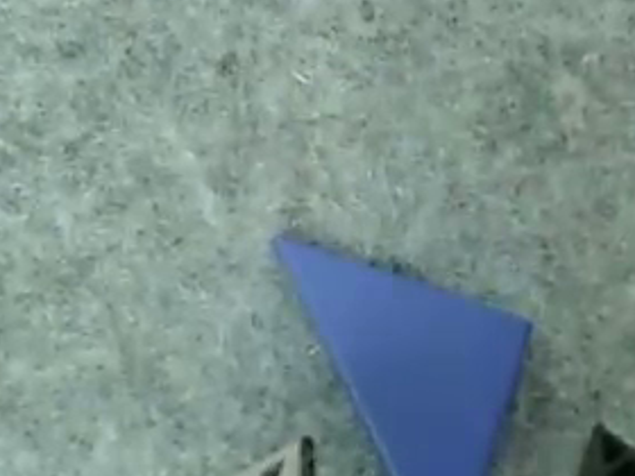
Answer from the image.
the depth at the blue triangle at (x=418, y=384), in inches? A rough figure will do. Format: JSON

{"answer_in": 7}

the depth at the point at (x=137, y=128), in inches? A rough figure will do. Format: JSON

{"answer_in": 8}

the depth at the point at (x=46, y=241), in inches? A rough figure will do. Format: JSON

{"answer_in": 7}

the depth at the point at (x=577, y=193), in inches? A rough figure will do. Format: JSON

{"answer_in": 8}

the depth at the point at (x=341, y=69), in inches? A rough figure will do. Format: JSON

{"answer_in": 8}

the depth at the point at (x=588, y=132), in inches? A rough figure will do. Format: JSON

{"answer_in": 8}

